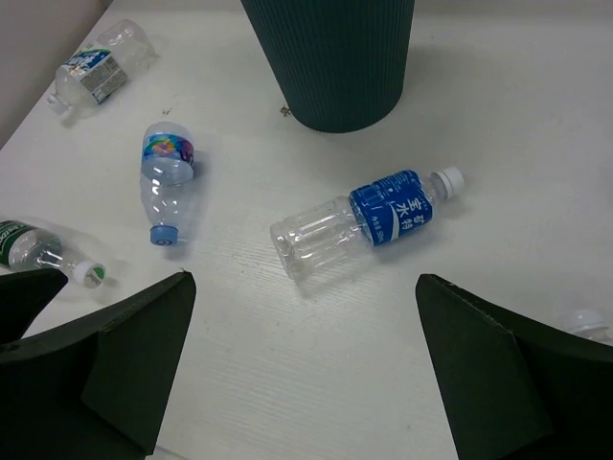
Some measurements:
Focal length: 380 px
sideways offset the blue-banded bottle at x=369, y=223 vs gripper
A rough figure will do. 6 centimetres to the right
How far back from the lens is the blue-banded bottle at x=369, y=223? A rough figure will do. about 37 centimetres
